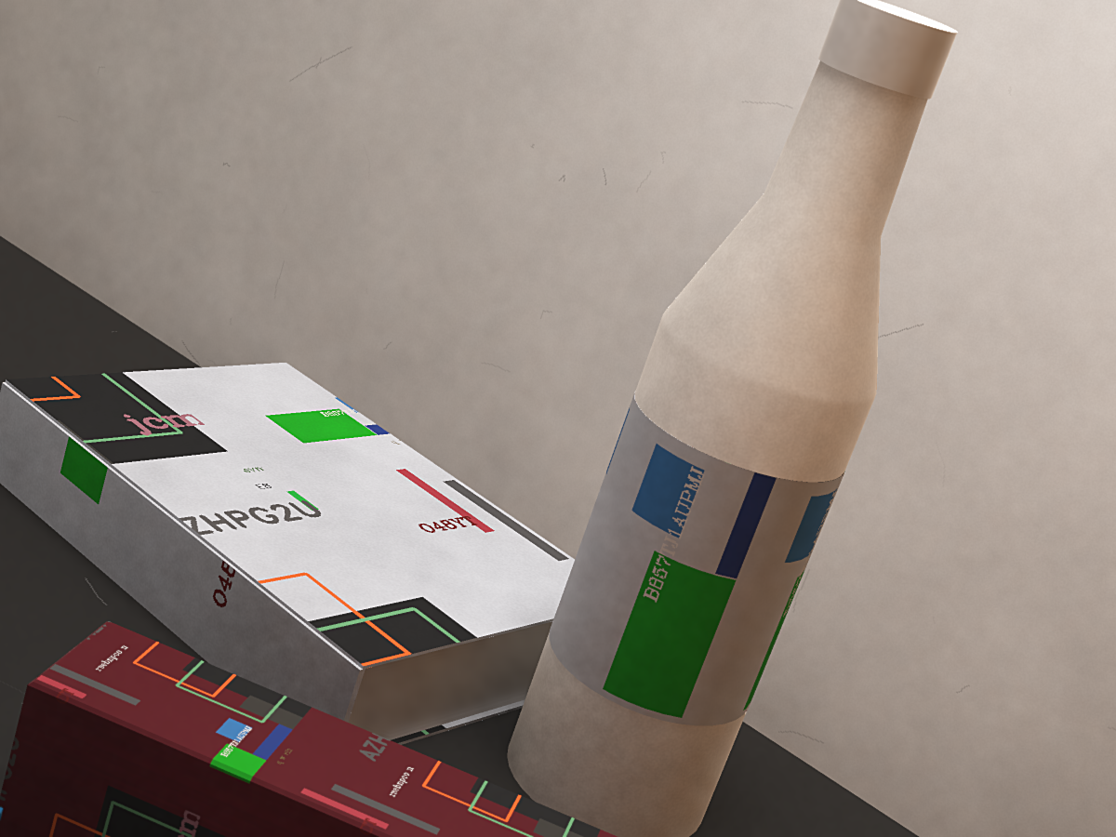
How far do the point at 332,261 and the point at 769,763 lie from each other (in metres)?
0.464

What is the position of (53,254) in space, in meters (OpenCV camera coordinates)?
(-0.306, -0.100, 1.064)

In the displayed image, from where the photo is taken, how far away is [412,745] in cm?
49.5

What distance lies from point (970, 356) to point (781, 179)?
309 mm

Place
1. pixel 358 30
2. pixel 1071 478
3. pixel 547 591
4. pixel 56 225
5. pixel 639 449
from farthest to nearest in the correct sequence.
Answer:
1. pixel 56 225
2. pixel 358 30
3. pixel 1071 478
4. pixel 547 591
5. pixel 639 449

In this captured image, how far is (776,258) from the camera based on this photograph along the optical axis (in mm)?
439

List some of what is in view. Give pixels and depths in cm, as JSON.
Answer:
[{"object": "bottle", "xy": [730, 457], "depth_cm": 44.4}]

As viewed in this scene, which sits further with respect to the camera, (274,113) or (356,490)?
(274,113)

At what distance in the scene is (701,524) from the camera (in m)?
0.450

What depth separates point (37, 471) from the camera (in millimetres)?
548

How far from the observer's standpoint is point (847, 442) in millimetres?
454

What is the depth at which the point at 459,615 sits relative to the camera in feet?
1.662

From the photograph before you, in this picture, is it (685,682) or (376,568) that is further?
(376,568)

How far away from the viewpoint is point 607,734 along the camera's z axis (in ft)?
1.552

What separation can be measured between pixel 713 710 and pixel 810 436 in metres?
0.083

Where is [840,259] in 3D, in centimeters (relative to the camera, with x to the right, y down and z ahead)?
(7.0, -4.0, 43.8)

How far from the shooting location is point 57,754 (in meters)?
0.382

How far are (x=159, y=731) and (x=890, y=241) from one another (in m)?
0.453
